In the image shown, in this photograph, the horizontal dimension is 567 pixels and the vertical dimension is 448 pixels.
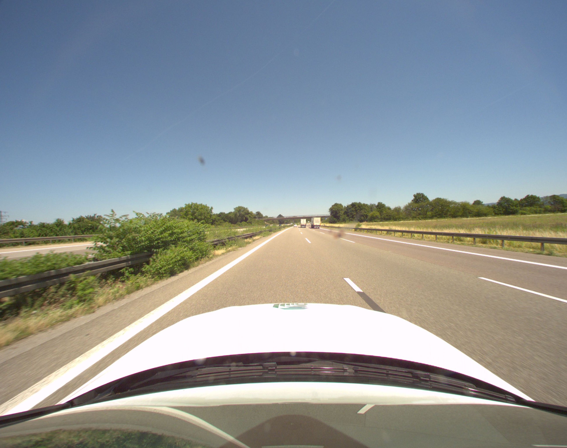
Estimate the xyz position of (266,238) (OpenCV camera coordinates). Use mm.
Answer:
(-2446, 1795, 24590)

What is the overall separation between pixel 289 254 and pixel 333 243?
6.72m

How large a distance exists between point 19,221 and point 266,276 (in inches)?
1187

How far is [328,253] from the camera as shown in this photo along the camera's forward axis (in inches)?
436

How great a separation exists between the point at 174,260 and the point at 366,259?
760 cm

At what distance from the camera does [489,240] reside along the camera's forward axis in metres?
16.0

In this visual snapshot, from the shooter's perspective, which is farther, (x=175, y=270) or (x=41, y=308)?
(x=175, y=270)

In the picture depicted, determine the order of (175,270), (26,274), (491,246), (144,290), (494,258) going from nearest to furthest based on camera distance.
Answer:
(26,274) → (144,290) → (175,270) → (494,258) → (491,246)

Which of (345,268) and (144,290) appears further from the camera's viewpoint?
(345,268)

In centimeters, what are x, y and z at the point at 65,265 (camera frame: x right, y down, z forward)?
(-465, 88, 444)

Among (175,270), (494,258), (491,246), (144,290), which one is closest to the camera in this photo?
(144,290)

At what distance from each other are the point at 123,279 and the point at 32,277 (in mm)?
2210

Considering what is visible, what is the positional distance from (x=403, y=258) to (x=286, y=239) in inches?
519

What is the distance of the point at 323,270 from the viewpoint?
22.9 ft

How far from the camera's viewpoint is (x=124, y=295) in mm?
4792

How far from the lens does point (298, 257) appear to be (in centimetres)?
1003

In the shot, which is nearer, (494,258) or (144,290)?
(144,290)

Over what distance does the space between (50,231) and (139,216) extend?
83.5ft

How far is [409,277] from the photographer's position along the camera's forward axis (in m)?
6.04

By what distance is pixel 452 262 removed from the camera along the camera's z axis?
830 centimetres

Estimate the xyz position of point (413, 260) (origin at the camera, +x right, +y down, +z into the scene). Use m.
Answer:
(5.23, 1.55, 8.79)

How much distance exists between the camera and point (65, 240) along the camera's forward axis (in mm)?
23503

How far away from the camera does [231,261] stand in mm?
9097
